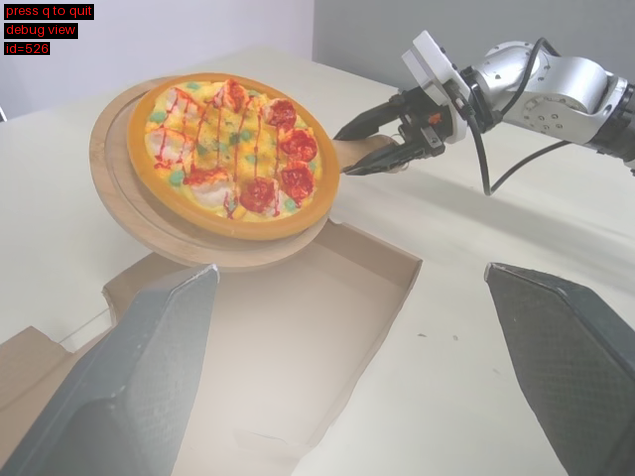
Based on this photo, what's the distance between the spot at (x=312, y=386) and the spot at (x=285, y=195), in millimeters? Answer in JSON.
{"value_mm": 140}
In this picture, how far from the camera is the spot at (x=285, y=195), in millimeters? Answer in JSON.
{"value_mm": 296}
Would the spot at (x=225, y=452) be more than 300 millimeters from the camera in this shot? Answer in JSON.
{"value": false}
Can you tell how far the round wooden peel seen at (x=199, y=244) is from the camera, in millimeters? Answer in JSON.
{"value_mm": 263}
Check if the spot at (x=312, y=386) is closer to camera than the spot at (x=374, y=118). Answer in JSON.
{"value": true}
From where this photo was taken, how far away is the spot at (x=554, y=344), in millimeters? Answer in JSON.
{"value_mm": 74}
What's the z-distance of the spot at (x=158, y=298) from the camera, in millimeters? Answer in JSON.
{"value_mm": 72}
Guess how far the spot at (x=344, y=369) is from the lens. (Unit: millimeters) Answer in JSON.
{"value_mm": 296}
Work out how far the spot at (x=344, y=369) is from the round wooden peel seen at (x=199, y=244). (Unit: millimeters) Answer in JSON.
{"value_mm": 141}
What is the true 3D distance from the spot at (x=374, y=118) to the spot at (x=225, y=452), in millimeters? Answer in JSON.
{"value_mm": 293}
